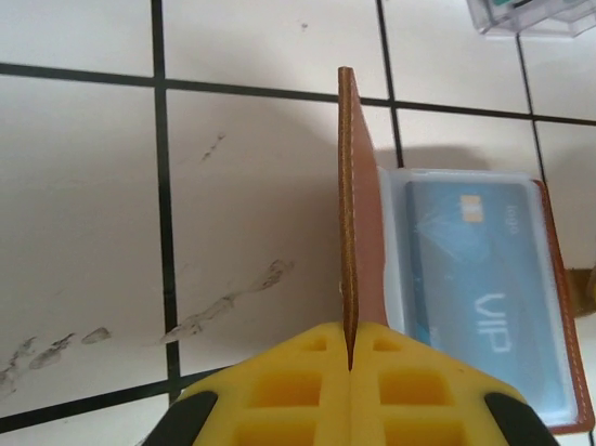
Is the blue credit card at <484, 311> less than 6.5 cm from where the fingers end? Return a boolean. Answer: false
